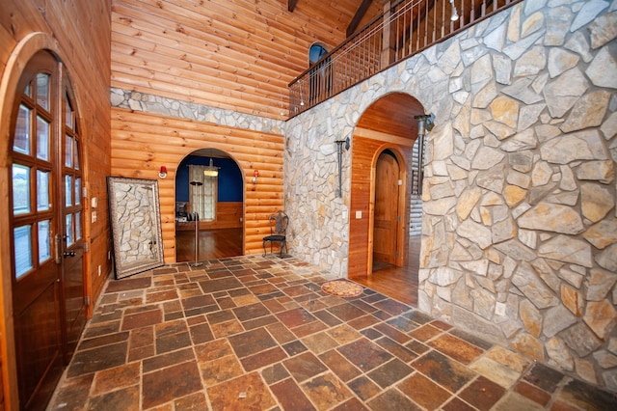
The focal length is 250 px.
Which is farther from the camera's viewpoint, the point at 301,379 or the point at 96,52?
the point at 96,52

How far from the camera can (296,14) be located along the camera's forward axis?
6.41 meters

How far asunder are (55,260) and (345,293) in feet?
10.0

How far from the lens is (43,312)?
160 centimetres

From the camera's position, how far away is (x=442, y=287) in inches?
111

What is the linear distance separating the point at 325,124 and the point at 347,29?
187 inches

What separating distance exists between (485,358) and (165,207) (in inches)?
210

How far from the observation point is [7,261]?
1146 millimetres

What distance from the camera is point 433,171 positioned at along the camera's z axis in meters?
2.89

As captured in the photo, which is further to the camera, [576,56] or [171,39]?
[171,39]

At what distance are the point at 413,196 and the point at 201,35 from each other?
7.40m

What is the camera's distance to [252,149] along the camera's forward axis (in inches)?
229

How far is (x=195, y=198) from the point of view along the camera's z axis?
946 cm

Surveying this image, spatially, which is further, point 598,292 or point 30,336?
point 598,292

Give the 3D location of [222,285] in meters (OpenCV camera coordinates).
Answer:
(-1.34, 1.23, 3.85)

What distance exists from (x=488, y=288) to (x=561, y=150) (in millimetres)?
1352

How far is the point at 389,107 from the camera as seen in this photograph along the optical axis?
12.6ft

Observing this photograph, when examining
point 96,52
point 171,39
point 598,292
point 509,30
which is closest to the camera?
point 598,292

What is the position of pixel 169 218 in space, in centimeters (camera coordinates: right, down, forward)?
(-278, 26, 494)

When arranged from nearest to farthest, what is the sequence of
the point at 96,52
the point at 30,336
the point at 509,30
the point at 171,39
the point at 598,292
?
the point at 30,336
the point at 598,292
the point at 509,30
the point at 96,52
the point at 171,39

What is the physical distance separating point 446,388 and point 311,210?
11.9ft

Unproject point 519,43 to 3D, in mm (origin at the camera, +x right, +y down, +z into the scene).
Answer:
(1867, -1431, 2197)

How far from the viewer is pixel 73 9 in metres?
2.25
